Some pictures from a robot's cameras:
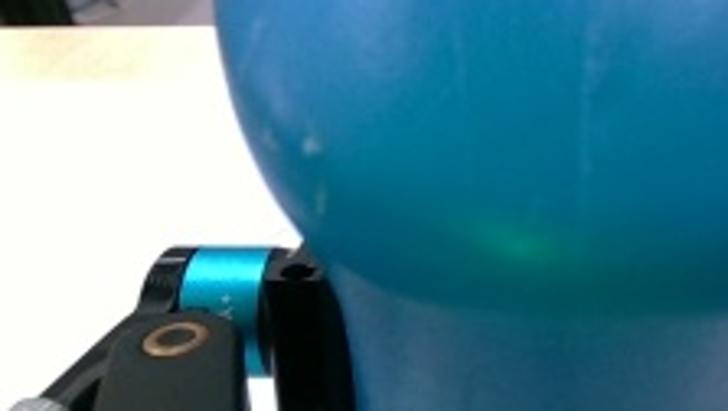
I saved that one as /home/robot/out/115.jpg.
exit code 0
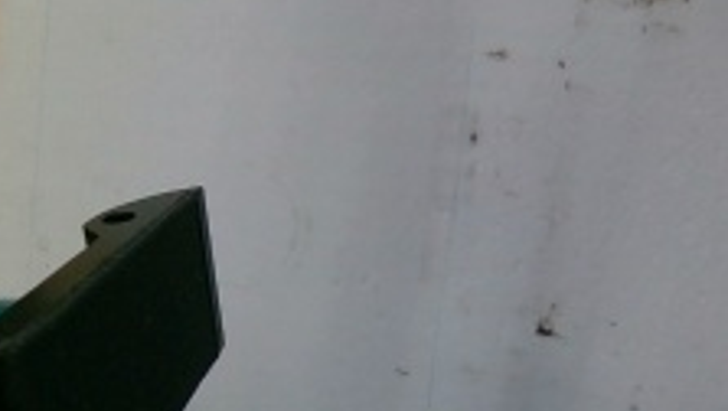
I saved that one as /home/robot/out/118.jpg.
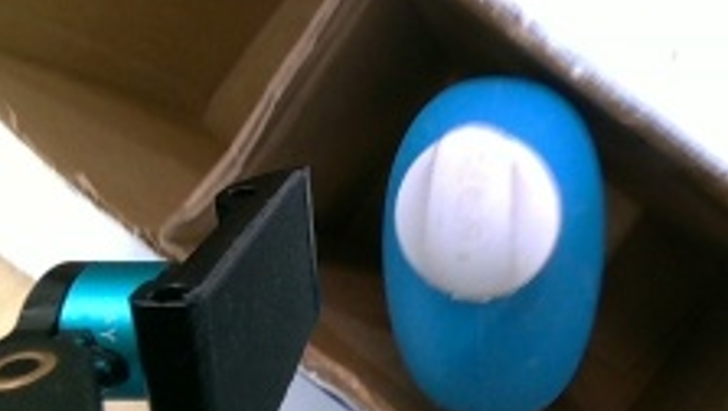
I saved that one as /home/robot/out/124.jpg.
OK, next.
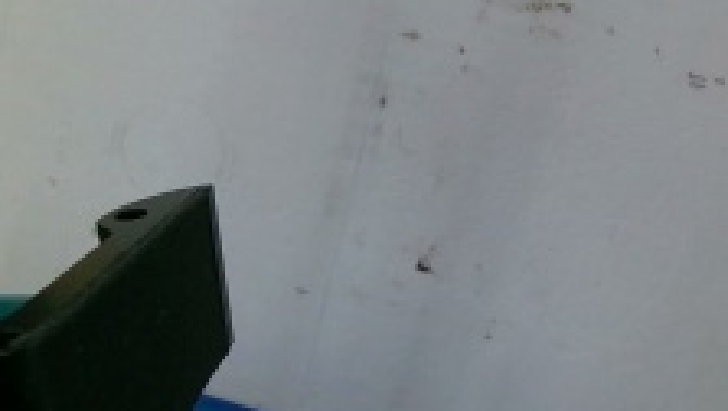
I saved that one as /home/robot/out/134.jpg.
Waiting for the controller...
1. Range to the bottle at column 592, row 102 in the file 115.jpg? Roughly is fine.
Estimated at 49 millimetres.
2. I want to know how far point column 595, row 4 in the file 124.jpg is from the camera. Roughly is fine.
The camera is 315 millimetres from point column 595, row 4 in the file 124.jpg.
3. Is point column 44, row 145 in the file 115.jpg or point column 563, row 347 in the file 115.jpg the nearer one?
Point column 563, row 347 in the file 115.jpg, it seems.
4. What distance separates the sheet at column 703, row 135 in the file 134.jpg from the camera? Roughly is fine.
That's 284 millimetres.
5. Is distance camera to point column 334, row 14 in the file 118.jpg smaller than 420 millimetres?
yep
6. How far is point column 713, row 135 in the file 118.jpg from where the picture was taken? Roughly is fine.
It's roughly 232 millimetres from the lens.
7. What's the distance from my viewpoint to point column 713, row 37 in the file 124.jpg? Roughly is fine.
It's roughly 300 millimetres from the lens.
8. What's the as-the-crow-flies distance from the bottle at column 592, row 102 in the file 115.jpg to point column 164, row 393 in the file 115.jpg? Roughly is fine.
It comes to 45 millimetres.
